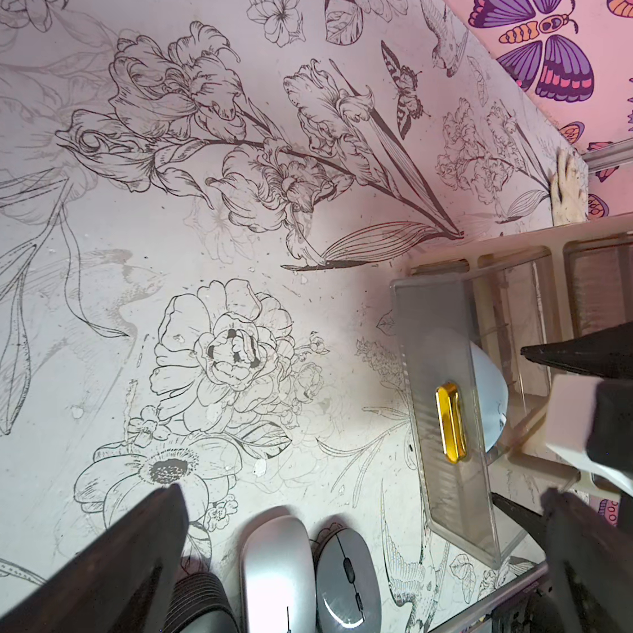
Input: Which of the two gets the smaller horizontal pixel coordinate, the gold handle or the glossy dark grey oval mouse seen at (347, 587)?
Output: The glossy dark grey oval mouse
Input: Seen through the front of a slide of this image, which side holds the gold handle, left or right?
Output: Right
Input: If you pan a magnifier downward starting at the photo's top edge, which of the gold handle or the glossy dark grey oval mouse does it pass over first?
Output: The gold handle
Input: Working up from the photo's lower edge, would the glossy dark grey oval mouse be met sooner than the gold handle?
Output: Yes
